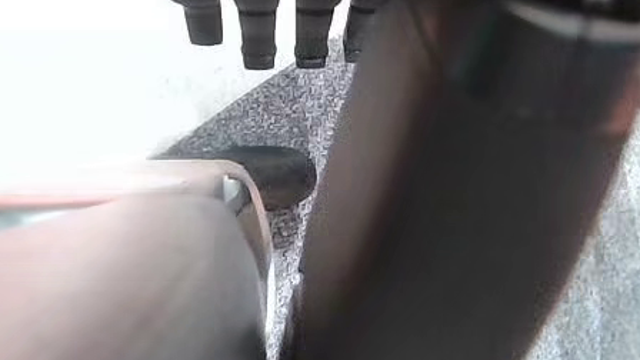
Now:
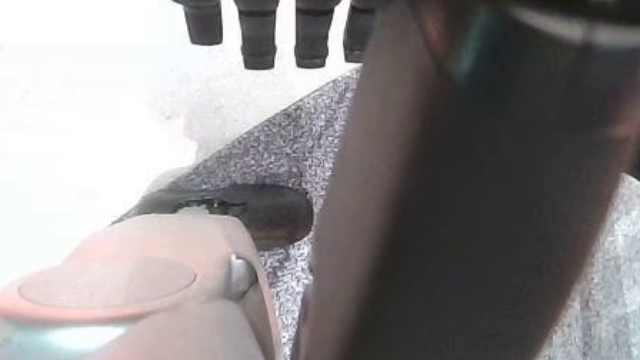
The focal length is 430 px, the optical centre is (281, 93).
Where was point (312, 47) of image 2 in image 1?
on the gripper
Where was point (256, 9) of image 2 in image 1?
on the gripper
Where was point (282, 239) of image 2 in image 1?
[286, 198]
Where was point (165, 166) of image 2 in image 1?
[164, 131]
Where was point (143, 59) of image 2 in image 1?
[138, 25]
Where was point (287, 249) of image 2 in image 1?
[292, 209]
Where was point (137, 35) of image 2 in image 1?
[131, 1]
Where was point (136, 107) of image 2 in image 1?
[133, 74]
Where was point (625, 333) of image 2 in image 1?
out of view
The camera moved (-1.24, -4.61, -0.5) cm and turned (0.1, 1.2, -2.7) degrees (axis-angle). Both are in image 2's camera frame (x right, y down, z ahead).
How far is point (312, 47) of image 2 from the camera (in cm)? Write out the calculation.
In image 1: it moves with the camera, so can't triangulate
Depth ≈ 15.0 cm
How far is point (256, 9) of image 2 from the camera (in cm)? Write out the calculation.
In image 1: it moves with the camera, so can't triangulate
Depth ≈ 12.5 cm
